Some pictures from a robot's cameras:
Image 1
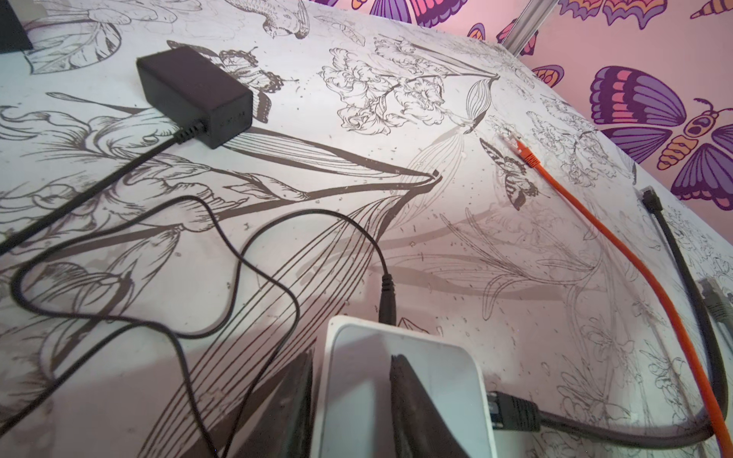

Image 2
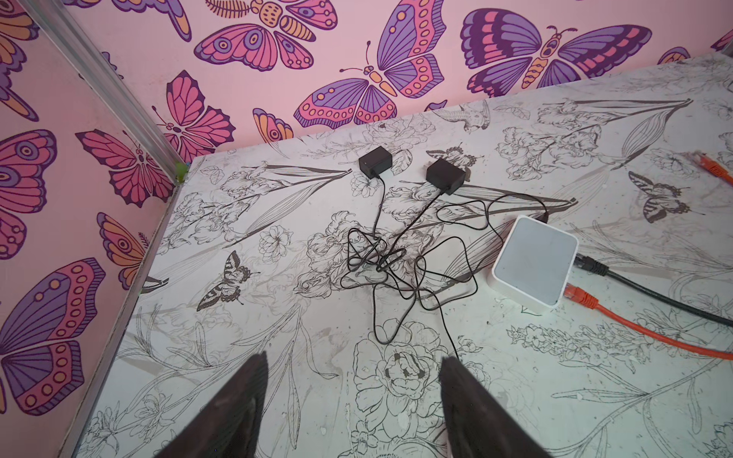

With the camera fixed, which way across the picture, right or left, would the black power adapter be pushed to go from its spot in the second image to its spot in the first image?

left

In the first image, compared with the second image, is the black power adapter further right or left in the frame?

left

